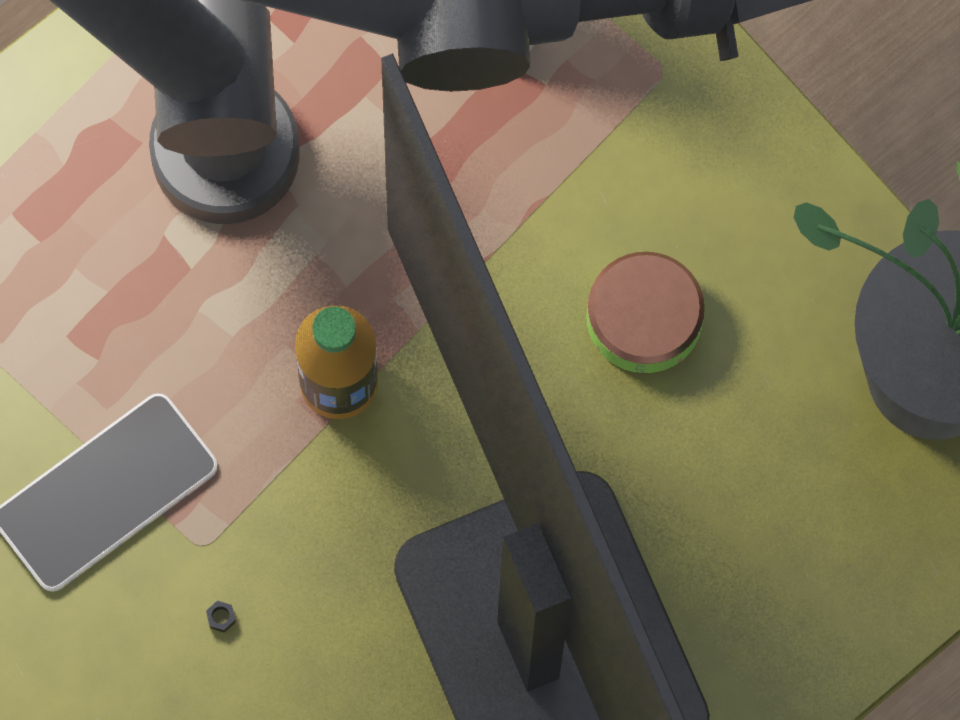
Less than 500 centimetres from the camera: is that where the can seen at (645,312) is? yep
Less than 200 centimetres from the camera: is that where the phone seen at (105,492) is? nope
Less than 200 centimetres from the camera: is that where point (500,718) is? nope
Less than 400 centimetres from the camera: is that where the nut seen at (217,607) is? yep
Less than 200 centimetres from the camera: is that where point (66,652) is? nope
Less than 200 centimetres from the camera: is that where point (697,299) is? nope
